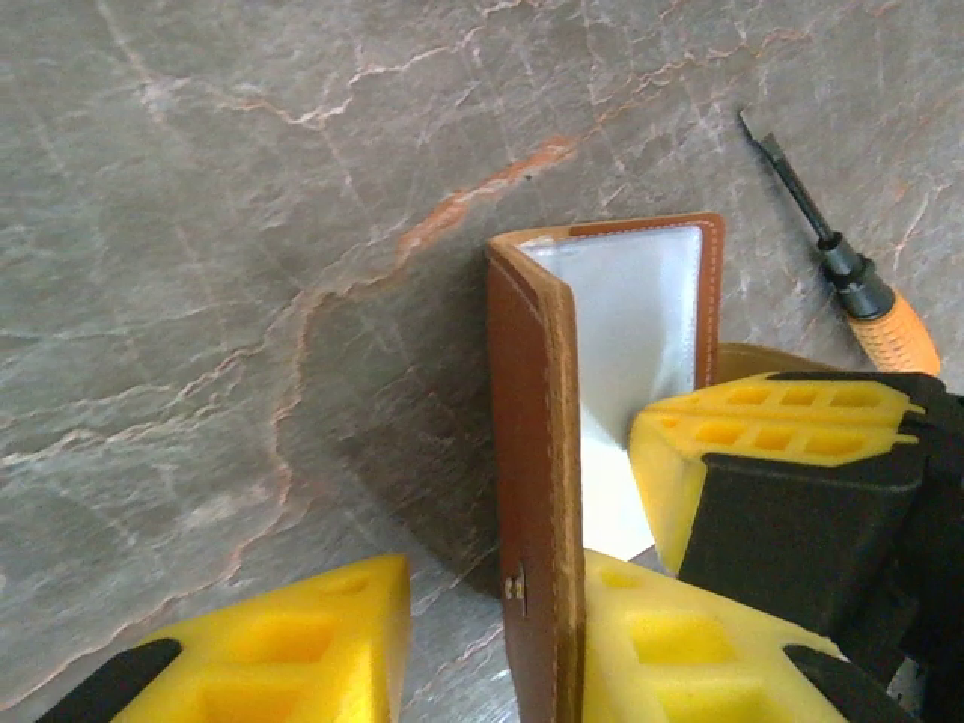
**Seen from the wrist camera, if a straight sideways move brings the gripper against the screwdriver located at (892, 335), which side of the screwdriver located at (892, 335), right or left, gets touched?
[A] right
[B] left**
B

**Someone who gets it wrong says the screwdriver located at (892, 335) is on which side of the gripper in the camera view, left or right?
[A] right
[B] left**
B

